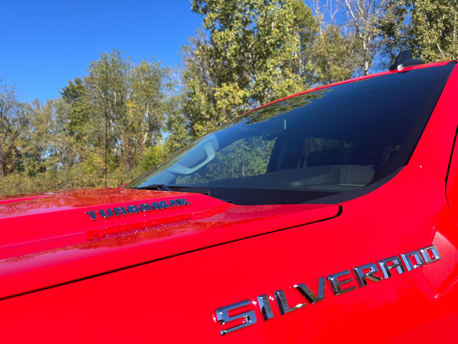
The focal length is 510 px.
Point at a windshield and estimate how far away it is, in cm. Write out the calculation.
Position in the image: (310, 143)
Endpoints: (125, 186), (434, 104)
Span in the image = √((434 − 125)² + (186 − 104)²) = 320 px
True span ≈ 125.6 cm
Distance from the camera = focal length × true span ÷ span in the image = 510 × 125.6 ÷ 320 = 200.2 cm
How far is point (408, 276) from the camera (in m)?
1.34
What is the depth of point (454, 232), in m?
1.45
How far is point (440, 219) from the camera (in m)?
1.45
